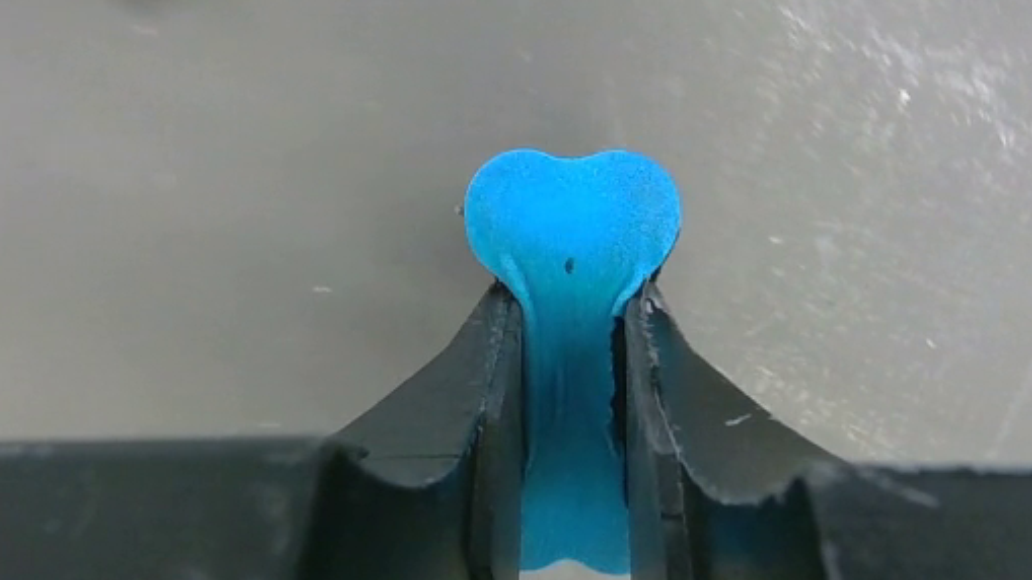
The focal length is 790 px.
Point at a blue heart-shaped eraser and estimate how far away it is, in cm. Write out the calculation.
Location: (572, 232)
Endpoints: (572, 159), (572, 558)
Size in the image = 558 - 159 = 399 px
Physical size ≈ 6.8 cm
Depth = focal length · physical size / size in the image = 790 · 6.8 / 399 = 13.5 cm
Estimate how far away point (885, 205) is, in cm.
19.3
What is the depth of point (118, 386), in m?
0.201
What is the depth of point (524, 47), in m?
0.197
